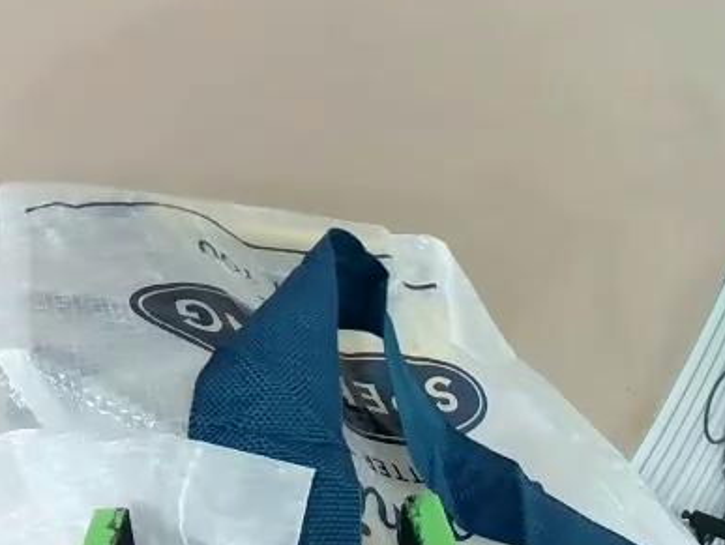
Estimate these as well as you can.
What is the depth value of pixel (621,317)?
0.479m
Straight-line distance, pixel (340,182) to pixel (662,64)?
0.298m
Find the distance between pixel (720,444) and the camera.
0.867m
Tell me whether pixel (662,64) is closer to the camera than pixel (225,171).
no
